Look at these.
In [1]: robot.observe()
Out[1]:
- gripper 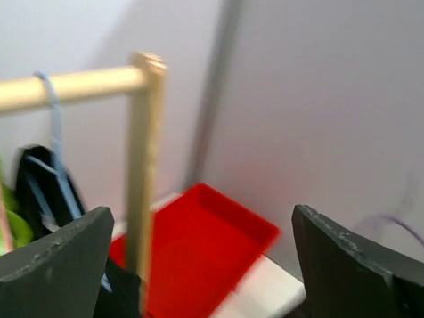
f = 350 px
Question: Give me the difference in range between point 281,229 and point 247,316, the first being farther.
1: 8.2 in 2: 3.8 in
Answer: 1

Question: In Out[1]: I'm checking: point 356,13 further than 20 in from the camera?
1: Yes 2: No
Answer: 1

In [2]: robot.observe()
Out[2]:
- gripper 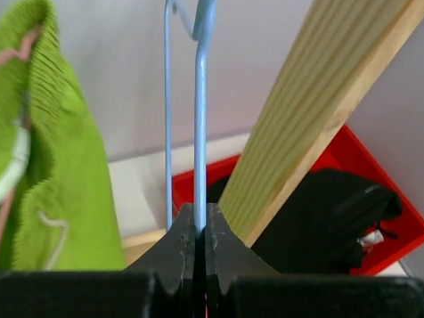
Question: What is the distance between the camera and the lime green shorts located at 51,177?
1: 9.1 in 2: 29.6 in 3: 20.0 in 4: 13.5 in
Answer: 1

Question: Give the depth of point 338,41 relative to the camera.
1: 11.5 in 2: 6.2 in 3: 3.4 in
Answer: 2

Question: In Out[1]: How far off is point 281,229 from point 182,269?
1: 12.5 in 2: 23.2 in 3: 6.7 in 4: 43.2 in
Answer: 1

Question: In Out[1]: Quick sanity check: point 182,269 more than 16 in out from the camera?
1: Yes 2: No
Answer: 1

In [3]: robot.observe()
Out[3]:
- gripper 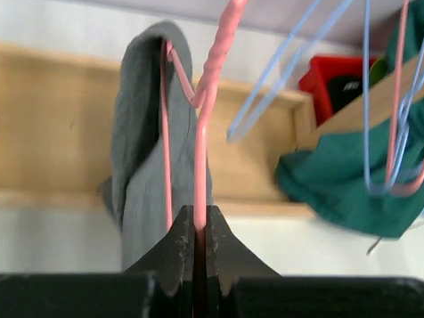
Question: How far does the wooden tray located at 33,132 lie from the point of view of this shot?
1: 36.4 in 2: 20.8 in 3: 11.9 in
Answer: 2

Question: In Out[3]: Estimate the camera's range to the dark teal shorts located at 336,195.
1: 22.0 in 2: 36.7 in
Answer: 1

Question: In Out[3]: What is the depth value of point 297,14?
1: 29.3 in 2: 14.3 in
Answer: 1

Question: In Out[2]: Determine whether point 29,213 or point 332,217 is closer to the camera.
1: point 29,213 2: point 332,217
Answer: 1

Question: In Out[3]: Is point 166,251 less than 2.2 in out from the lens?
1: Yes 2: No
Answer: 2

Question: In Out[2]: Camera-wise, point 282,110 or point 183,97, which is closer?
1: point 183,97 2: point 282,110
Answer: 2

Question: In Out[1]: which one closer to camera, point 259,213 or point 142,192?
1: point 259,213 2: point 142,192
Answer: 2

